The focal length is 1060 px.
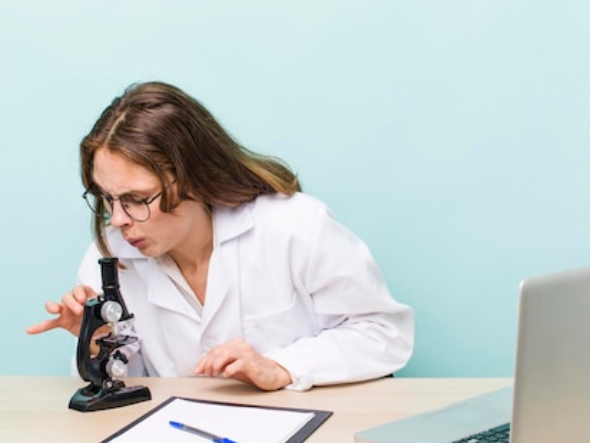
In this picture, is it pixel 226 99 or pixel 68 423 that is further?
pixel 226 99

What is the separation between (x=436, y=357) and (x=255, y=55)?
0.91 metres

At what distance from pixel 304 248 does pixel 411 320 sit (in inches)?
10.6

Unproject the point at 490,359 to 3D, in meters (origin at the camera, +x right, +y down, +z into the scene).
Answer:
(0.51, 0.36, 2.76)

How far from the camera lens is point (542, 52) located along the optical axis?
262 cm

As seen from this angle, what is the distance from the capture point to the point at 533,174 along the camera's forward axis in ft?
8.70

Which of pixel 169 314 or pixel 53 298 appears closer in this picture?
pixel 169 314

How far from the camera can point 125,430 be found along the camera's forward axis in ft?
5.43

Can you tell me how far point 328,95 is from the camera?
264 cm

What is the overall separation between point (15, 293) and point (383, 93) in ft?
3.56

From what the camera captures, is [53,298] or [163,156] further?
[53,298]

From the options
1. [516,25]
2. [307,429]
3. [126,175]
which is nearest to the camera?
[307,429]

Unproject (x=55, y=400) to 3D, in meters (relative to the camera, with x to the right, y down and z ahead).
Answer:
(-0.42, 0.31, 1.86)

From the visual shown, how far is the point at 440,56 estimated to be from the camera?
8.60ft

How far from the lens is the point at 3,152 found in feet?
8.88

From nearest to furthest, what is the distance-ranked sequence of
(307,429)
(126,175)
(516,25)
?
(307,429), (126,175), (516,25)

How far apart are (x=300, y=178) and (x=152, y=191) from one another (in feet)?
2.26

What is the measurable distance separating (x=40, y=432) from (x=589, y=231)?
1552mm

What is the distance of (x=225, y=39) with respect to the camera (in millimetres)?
2638

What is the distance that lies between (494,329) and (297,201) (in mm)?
777

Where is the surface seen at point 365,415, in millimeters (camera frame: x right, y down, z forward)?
(118, 322, 1769)

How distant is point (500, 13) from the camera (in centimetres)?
261

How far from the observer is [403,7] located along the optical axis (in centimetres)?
261
